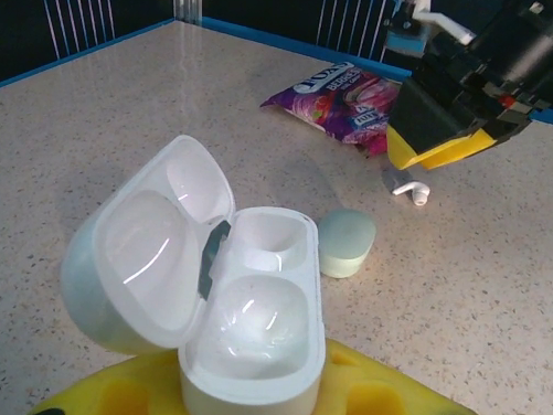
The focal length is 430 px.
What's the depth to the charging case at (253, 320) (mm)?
Close to 70 mm.
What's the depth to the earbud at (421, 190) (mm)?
Close to 401 mm.
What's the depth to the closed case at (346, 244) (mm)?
Close to 312 mm.
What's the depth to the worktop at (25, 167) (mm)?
Close to 377 mm.
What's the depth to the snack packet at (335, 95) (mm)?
Close to 473 mm.
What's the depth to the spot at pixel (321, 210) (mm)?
Close to 377 mm.
